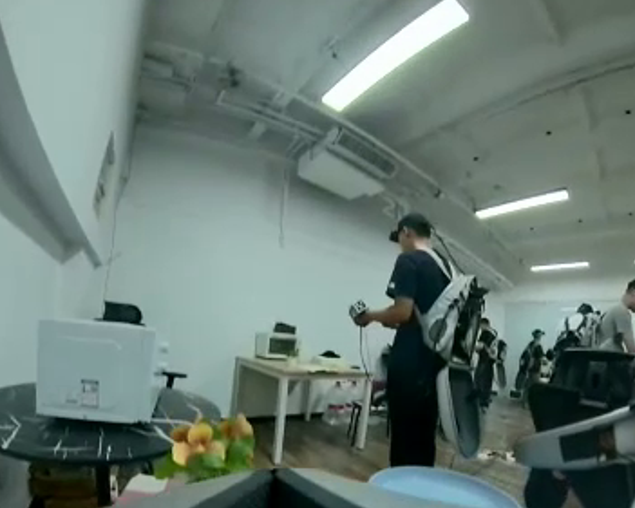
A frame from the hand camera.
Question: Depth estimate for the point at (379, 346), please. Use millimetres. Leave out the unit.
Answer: 3639

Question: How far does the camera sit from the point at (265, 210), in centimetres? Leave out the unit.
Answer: 303.3

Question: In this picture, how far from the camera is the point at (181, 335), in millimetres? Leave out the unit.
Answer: 2191

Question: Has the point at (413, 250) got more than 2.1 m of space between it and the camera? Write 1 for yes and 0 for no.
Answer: 0

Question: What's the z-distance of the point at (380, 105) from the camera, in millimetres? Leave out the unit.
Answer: 2835

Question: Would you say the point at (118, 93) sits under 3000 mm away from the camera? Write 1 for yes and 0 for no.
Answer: 1

